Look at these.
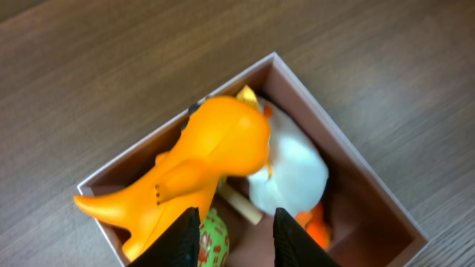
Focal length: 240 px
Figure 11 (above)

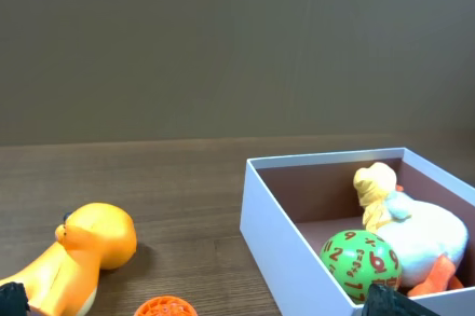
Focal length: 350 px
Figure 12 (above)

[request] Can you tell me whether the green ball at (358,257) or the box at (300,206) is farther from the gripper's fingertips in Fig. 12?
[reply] box
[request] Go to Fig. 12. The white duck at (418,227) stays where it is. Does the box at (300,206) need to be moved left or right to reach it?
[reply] right
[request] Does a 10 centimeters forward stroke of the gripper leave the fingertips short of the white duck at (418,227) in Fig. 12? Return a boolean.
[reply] True
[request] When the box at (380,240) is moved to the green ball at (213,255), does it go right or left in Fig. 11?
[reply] left
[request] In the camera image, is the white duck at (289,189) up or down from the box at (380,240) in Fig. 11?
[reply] up
